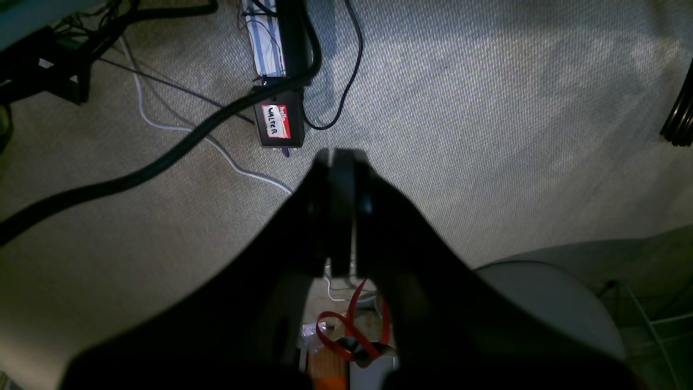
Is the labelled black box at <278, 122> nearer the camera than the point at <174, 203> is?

yes

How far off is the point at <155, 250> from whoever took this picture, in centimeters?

It's about 90.6cm away.

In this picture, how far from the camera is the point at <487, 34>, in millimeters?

It's roughly 545mm from the lens.

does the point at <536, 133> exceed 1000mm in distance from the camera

no

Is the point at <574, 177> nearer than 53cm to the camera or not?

no

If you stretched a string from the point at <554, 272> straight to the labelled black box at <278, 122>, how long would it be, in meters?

0.942m

